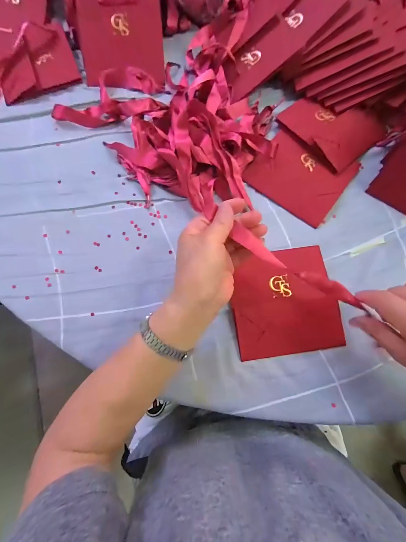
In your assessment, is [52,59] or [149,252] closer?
[149,252]

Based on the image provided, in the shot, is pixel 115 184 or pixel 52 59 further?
pixel 52 59

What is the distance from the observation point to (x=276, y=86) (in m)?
0.398

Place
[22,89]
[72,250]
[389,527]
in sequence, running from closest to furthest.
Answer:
[389,527] → [72,250] → [22,89]

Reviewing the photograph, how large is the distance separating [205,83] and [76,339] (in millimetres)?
438

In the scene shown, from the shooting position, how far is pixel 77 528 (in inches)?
6.46

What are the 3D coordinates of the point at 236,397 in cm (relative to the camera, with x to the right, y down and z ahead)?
(4.3, 16.1, 29.6)

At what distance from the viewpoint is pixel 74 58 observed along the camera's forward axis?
430 millimetres

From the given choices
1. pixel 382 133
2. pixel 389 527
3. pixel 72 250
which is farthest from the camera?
pixel 382 133

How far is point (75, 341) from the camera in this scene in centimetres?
31.1

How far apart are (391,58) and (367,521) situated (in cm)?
57.0

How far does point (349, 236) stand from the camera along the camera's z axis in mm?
345

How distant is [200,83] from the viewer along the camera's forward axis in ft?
1.241

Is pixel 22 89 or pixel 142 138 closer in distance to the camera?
pixel 142 138

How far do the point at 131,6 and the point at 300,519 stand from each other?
700 mm

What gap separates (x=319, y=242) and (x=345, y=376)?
7.22 inches

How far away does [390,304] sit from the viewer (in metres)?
0.220

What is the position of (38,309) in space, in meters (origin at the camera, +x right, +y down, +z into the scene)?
(-0.221, 0.051, 0.311)

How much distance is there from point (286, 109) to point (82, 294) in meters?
0.441

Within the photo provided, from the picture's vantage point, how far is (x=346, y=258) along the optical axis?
0.337 metres

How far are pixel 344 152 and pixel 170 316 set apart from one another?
381 mm

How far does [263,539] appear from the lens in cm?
17.3

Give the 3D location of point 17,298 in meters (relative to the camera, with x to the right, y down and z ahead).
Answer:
(-0.252, 0.037, 0.314)
